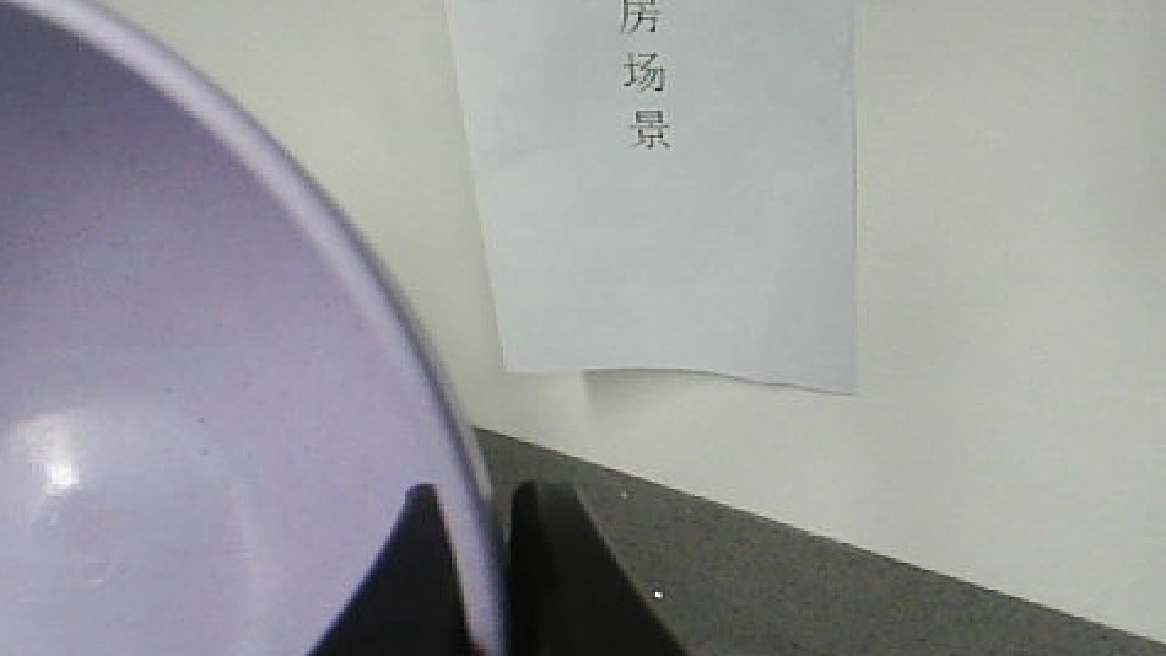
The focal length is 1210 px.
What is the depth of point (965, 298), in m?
0.611
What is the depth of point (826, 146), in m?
0.618
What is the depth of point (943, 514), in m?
0.678
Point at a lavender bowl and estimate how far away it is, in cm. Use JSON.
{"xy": [82, 411], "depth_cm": 16.0}
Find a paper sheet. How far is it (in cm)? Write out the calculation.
Location: (654, 18)
Edge pixels: (466, 130), (851, 123)
Size in the image = √((851 − 466)² + (130 − 123)²) = 385 px
Real size ≈ 20.5 cm
Distance from the camera = focal length × real size ÷ size in the image = 1210 × 20.5 ÷ 385 = 64.4 cm
